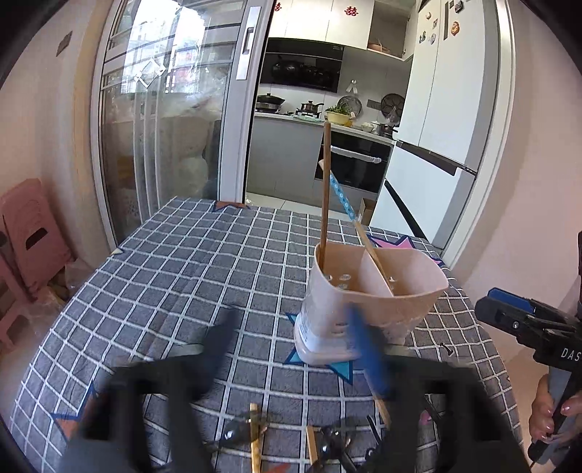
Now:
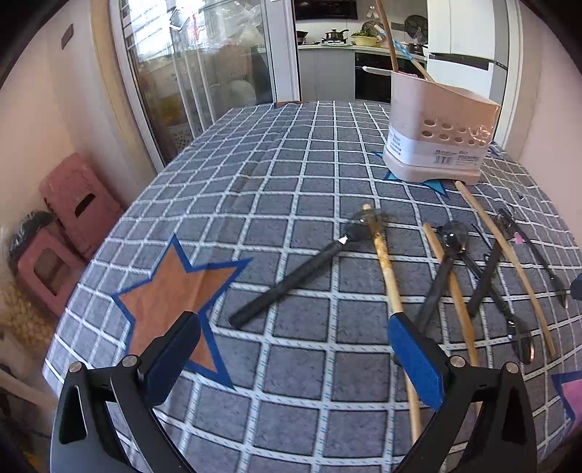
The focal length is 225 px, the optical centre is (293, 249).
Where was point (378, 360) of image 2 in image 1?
out of view
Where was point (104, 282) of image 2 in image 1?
[42, 396]
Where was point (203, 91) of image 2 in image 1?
[154, 164]
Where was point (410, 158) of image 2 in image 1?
[316, 348]
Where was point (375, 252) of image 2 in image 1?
[250, 452]
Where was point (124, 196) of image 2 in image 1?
[73, 240]
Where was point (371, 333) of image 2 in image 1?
out of view
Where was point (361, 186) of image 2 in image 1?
[256, 372]
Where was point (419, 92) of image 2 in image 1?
[334, 300]
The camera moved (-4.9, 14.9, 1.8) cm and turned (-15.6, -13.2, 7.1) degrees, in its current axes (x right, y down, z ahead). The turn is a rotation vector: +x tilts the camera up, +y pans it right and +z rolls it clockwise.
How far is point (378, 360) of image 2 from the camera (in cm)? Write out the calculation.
Match in image 1: out of view, so can't triangulate
Estimated depth ≈ 12.5 cm
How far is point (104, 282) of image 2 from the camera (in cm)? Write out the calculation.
Match in image 1: (42, 396)
Lens distortion: too large to triangulate
Estimated depth ≈ 18.7 cm
